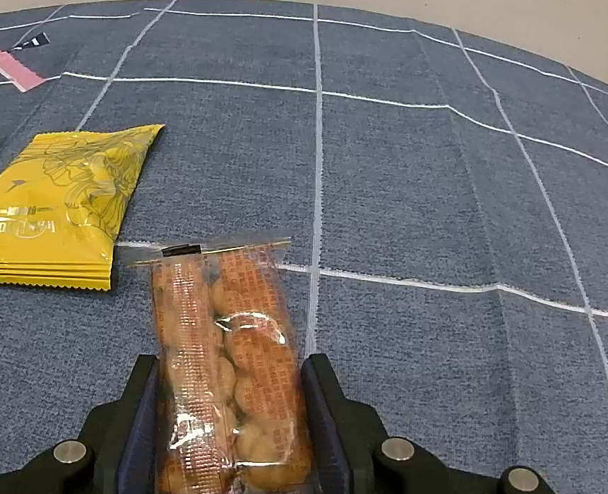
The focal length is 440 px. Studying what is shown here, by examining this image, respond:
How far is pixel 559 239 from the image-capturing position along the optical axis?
0.184 m

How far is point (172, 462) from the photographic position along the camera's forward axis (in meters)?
0.089

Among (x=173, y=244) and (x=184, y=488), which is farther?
(x=173, y=244)

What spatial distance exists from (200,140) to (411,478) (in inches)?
6.73

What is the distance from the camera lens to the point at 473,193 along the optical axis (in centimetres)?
19.5

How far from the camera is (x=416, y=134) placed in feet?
0.724

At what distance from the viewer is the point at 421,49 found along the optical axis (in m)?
0.301

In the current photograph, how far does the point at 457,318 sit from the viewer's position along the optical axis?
0.148 m

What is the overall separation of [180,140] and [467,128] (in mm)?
158

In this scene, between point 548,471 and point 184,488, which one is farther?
point 548,471

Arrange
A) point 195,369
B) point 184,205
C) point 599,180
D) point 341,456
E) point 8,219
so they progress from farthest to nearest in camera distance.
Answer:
point 599,180, point 184,205, point 8,219, point 195,369, point 341,456

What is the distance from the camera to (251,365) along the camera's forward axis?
0.350 feet

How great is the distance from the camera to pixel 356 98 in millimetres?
237

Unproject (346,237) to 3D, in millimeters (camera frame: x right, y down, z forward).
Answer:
(16, -4, 167)

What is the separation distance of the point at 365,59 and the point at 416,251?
16.6 centimetres

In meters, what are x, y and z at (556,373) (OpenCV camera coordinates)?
(0.096, 0.045, 0.137)

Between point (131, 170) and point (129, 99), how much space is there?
7.3cm

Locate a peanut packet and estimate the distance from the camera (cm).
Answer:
[232, 379], 10.3 cm
